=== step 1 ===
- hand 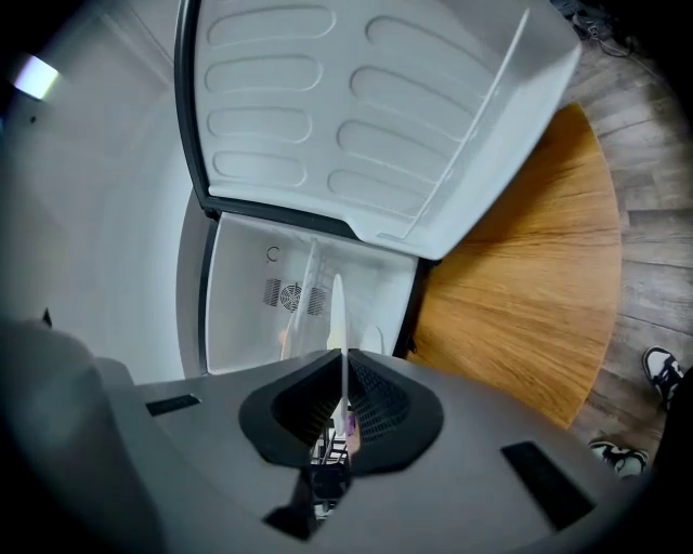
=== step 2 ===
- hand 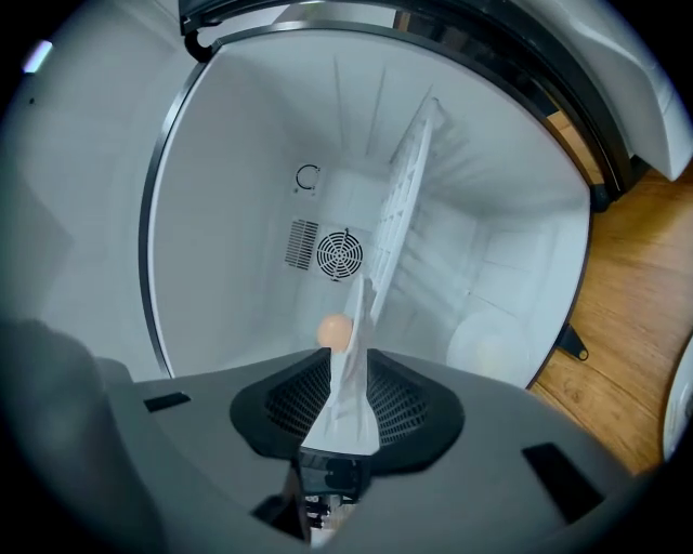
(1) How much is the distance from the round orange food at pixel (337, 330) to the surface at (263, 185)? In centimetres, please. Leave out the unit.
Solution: 21.9
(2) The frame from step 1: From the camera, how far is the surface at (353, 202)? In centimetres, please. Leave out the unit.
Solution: 22.3
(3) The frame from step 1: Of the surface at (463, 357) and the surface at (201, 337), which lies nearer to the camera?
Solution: surface at (463, 357)
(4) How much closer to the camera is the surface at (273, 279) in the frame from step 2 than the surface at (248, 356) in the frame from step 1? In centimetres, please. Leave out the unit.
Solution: 10.4
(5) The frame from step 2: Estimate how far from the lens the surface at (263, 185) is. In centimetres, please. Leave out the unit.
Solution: 20.5
